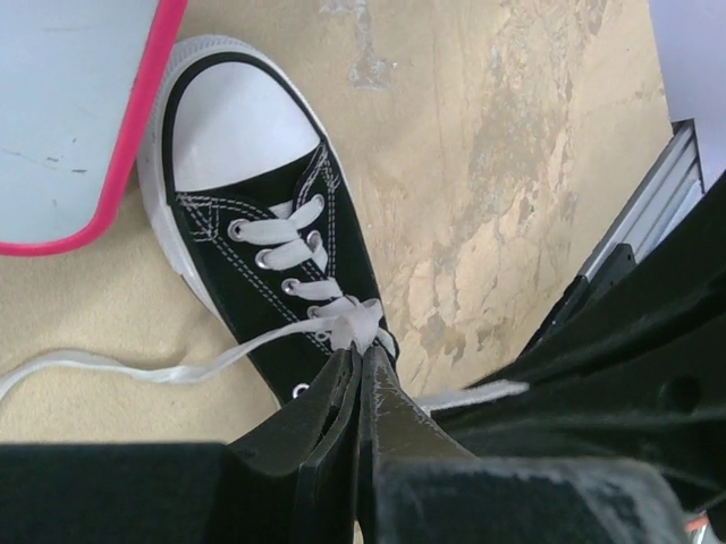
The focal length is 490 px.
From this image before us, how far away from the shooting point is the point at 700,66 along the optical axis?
486 mm

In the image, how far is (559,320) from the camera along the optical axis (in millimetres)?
414

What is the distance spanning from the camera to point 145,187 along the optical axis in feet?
0.643

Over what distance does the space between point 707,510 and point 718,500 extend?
0.043 ft

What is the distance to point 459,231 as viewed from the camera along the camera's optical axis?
0.332 meters

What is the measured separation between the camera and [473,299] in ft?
1.138

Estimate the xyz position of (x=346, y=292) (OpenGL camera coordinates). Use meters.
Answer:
(-0.008, -0.010, -0.243)

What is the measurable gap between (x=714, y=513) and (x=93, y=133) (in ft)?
0.663

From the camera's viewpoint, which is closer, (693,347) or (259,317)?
(693,347)

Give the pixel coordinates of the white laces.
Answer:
[292,228]

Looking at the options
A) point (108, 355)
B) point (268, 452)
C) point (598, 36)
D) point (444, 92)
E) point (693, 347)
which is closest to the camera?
point (268, 452)

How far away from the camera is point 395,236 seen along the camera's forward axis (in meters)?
0.297

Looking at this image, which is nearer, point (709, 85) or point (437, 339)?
point (437, 339)

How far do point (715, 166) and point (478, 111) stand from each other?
402mm

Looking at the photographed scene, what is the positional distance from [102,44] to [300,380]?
151 mm

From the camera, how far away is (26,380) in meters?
0.191

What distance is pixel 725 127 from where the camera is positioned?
516 mm

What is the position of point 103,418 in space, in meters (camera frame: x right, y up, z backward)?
(-0.109, -0.062, -0.209)
